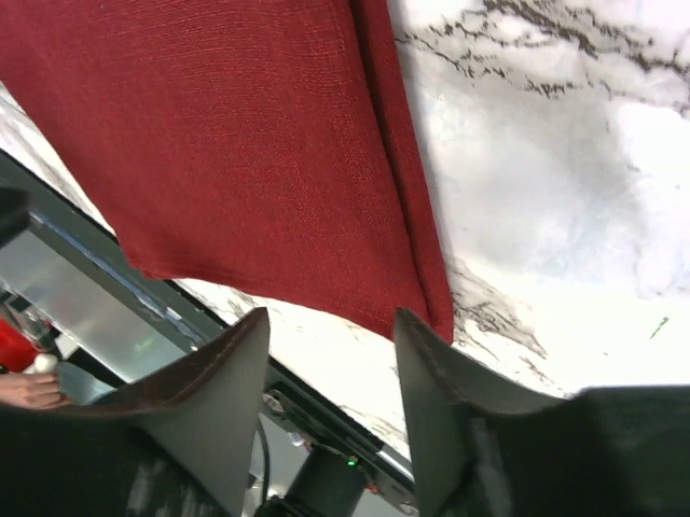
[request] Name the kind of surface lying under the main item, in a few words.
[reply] White marble-patterned surface with grey veins
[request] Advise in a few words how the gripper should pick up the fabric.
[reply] Pinch a corner or edge and lift gently
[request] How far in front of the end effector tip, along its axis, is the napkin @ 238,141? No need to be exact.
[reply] Looks like 79 mm.
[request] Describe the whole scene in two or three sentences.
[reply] A folded dark red cloth lies on a white surface with grey marble-like veining, and two dark gripper fingers reach in from the bottom of the view. Past the edge of the surface, at the lower left, there is dark and metallic equipment, along with part of a person's hand and something bright red.
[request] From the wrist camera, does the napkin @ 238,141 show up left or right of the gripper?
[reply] Should be left.
